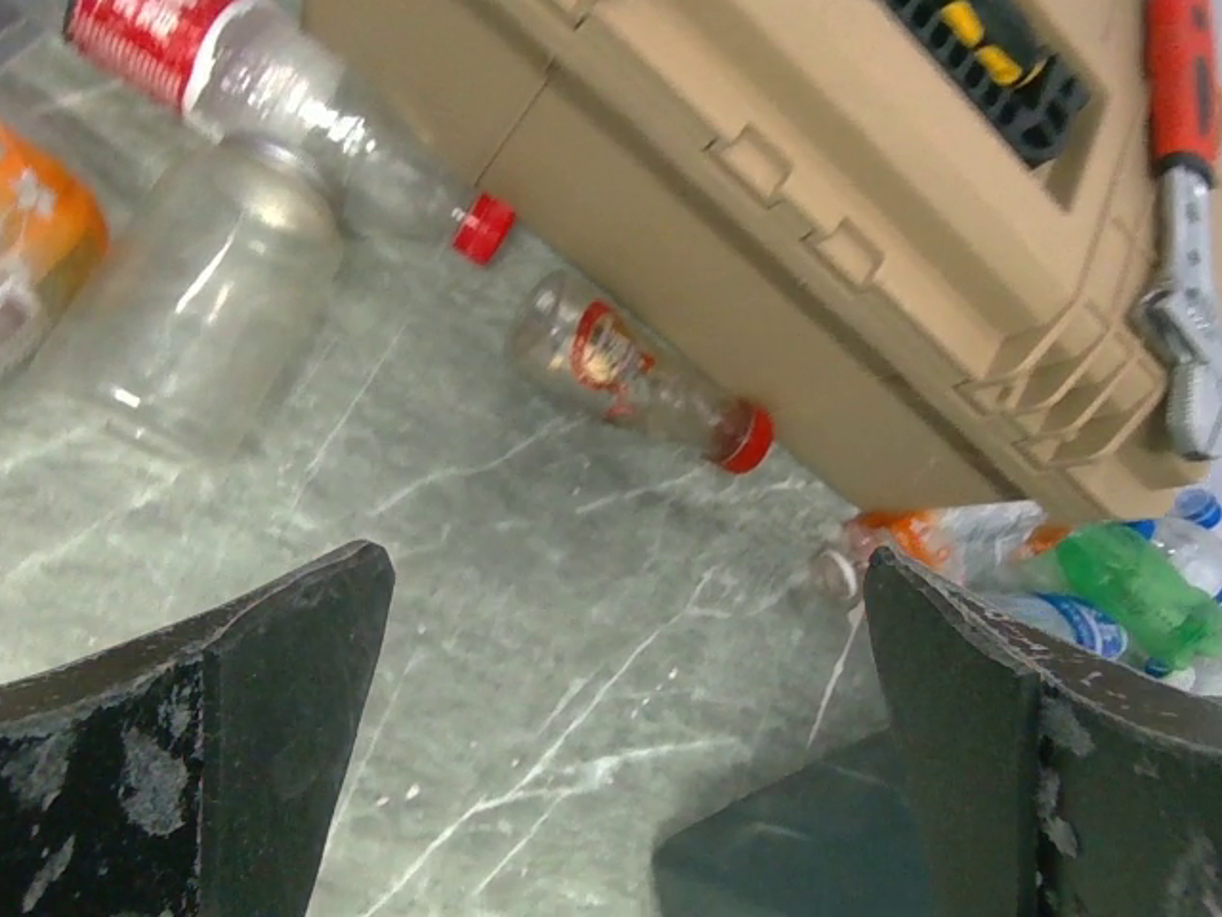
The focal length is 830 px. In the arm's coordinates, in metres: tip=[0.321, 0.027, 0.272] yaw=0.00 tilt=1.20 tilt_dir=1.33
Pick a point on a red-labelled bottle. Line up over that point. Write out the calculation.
Red-labelled bottle: at (579, 352)
Going straight down, the gripper lands at: (344, 620)
Gap right in the picture ≈ 0.082 m
Gap up in the picture ≈ 0.122 m
Picture right, in the arm's axes = (cos(yaw), sin(yaw)) = (cos(0.00), sin(0.00)) = (1.000, 0.000)
Picture up, in the arm's axes = (-sin(yaw), cos(yaw)) = (0.000, 1.000)
Move = gap right · picture right + gap up · picture up = 0.082 · (1.000, 0.000) + 0.122 · (0.000, 1.000) = (0.082, 0.122) m
New position = tip + move = (0.321, 0.027) + (0.082, 0.122) = (0.403, 0.149) m
Distance to move = √(0.082² + 0.122²) = 0.147 m
Lined up before the move (within 0.02 m)? 0.147 ≥ 0.02, so no
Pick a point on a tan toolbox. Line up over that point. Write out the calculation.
Tan toolbox: at (736, 144)
Going straight down, the gripper lands at: (344, 620)
Gap right in the picture ≈ 0.082 m
Gap up in the picture ≈ 0.159 m
Picture right, in the arm's axes = (cos(yaw), sin(yaw)) = (cos(0.00), sin(0.00)) = (1.000, 0.000)
Picture up, in the arm's axes = (-sin(yaw), cos(yaw)) = (0.000, 1.000)
Move = gap right · picture right + gap up · picture up = 0.082 · (1.000, 0.000) + 0.159 · (0.000, 1.000) = (0.082, 0.159) m
New position = tip + move = (0.321, 0.027) + (0.082, 0.159) = (0.403, 0.186) m
Distance to move = √(0.082² + 0.159²) = 0.179 m
Lined up before the move (within 0.02 m)? 0.179 ≥ 0.02, so no
